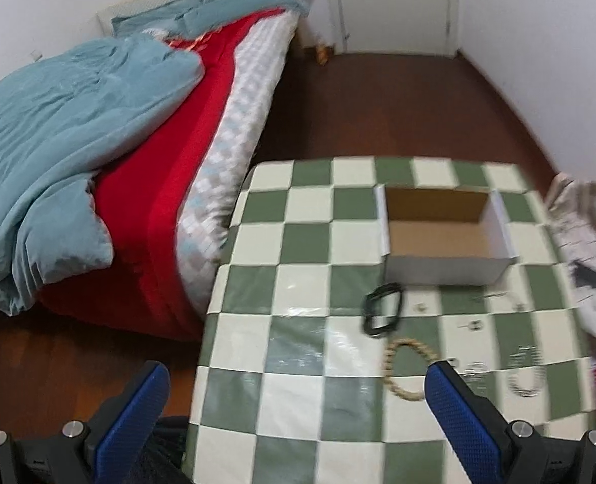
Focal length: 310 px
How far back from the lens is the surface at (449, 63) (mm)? 1850 mm
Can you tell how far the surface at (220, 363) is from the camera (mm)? 383 mm
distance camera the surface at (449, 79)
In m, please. 1.68 m
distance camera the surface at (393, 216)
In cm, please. 47 cm
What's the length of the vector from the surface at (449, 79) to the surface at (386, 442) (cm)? 211 cm
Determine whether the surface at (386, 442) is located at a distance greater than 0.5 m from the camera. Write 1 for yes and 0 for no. 0
